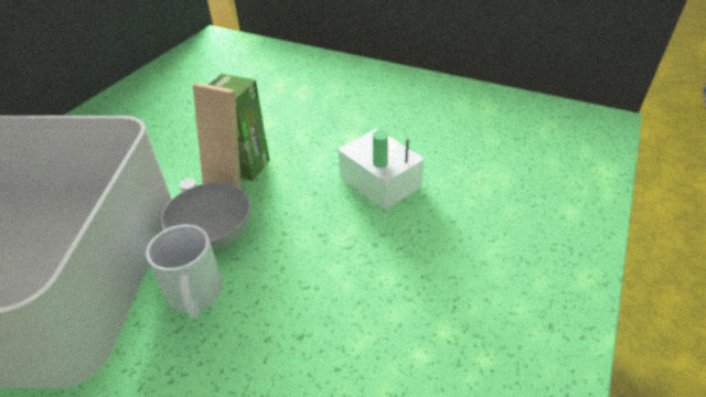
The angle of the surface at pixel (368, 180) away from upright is 0 deg.
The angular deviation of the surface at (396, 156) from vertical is 90 deg.
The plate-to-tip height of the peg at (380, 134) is 5.2cm.
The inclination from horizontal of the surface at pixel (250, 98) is 90 deg.
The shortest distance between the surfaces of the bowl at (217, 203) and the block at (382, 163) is 15.6cm.
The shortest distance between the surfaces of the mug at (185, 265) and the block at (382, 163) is 24.9cm.
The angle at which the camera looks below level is 43 deg.
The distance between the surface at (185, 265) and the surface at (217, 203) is 19.8cm.
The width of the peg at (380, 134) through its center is 2.4cm.
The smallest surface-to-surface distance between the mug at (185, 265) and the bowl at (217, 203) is 0.8cm.
